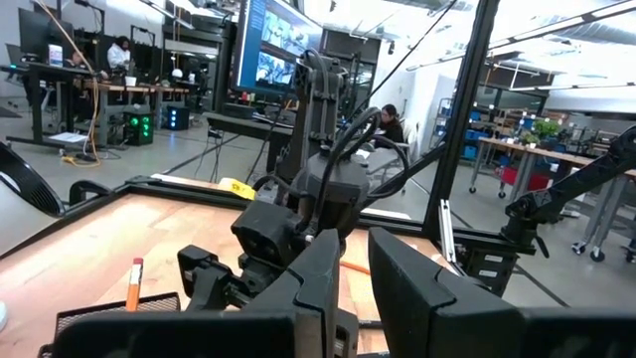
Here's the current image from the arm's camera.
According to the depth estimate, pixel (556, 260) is 3.12 m from the camera.
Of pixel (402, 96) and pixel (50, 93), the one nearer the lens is pixel (50, 93).
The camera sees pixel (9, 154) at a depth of 0.33 m.
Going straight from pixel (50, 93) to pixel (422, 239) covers 4.49 m.
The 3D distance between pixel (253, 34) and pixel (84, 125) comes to 3.56 m.
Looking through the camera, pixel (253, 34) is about 1.28 m away.
